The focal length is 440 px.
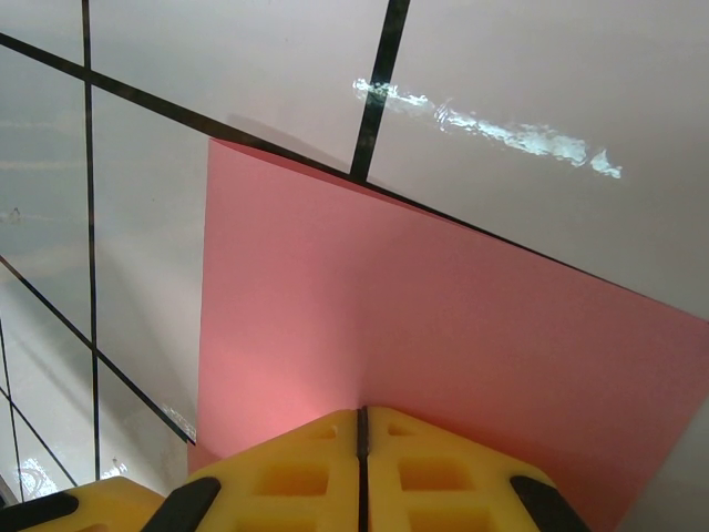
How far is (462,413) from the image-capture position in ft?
0.263

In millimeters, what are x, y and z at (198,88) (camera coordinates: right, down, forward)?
(-36, -43, 101)

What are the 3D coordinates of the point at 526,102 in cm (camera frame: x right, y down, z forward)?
(2.5, -2.4, 6.2)

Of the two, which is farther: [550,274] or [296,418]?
[296,418]

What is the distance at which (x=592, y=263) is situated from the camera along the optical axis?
62 mm

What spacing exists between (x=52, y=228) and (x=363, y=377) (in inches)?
5.72

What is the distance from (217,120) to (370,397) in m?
0.071

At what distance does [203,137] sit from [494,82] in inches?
2.75

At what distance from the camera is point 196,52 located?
99 millimetres

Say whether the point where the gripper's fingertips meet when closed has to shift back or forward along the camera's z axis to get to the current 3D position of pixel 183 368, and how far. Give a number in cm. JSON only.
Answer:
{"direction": "forward", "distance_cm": 4.1}

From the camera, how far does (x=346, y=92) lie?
7.9 cm

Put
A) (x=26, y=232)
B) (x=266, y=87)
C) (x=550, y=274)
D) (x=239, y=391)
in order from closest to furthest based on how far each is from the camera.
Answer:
(x=550, y=274)
(x=266, y=87)
(x=239, y=391)
(x=26, y=232)

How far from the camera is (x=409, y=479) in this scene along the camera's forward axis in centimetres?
7.2

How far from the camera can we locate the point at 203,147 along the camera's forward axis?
0.345 ft

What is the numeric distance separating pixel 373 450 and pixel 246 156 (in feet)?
0.212

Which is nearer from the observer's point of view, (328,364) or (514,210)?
(514,210)

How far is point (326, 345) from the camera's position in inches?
3.75

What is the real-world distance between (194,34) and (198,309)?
69 mm

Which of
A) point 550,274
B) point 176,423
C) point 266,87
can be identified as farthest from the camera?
point 176,423

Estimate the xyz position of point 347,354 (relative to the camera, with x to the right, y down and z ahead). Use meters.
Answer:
(-0.001, 0.018, 0.092)

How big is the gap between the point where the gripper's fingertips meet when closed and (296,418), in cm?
2.1

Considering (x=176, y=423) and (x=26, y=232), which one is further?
(x=26, y=232)

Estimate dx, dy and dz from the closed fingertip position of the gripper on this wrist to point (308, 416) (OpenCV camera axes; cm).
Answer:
(-1.3, 0.0, 1.1)

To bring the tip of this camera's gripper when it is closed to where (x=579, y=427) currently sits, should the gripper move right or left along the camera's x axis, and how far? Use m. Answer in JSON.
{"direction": "right", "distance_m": 0.034}

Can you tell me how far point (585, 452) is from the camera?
0.226ft

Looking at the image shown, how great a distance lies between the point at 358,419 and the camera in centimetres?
8.3

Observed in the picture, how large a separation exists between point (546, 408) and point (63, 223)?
0.556 feet
